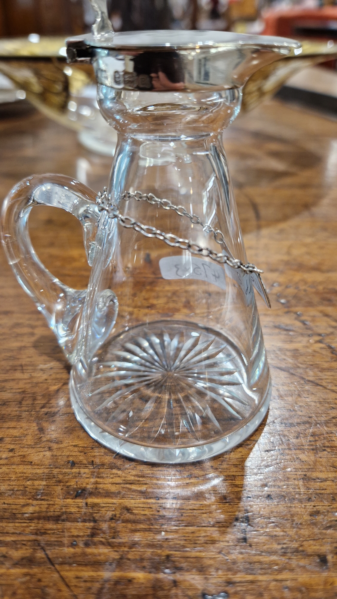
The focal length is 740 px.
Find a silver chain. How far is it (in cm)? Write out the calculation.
Pixel: (170, 236)
Opposite edges: (97, 194), (262, 270)
Span in the image = sqrt((262 - 97)^2 + (270 - 194)^2) = 182 px
True span ≈ 5.6 cm
Distance = focal length * true span / span in the image = 740 * 5.6 / 182 = 22.8 cm
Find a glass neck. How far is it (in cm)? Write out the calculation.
Pixel: (168, 112)
Opposite edges: (101, 111), (237, 112)
Span in the image = sqrt((237 - 101)^2 + (112 - 111)^2) = 136 px
True span ≈ 3.9 cm
Distance = focal length * true span / span in the image = 740 * 3.9 / 136 = 21.2 cm
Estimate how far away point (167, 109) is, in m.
0.206
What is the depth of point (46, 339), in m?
0.274
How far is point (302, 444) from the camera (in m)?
0.223
